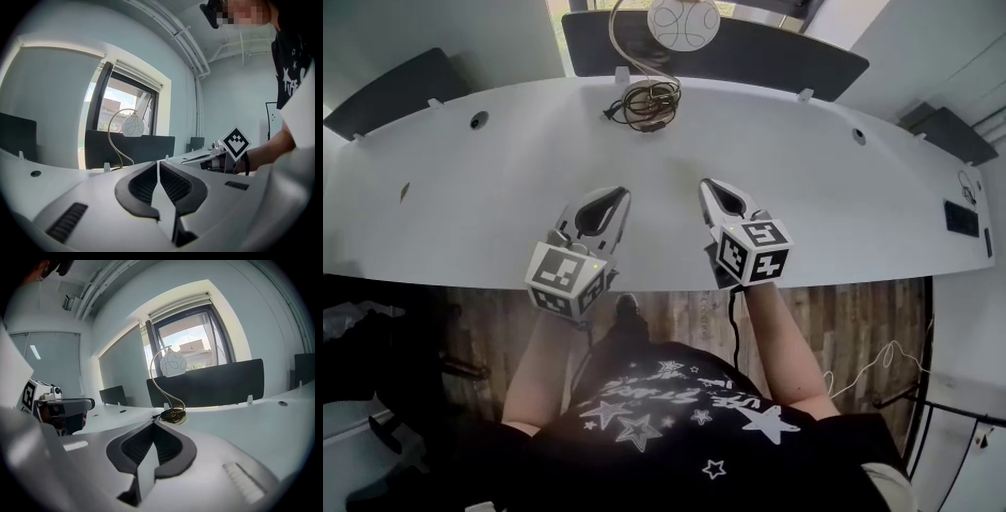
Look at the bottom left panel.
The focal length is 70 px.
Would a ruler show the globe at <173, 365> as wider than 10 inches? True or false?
False.
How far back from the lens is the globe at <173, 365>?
12.0 inches.
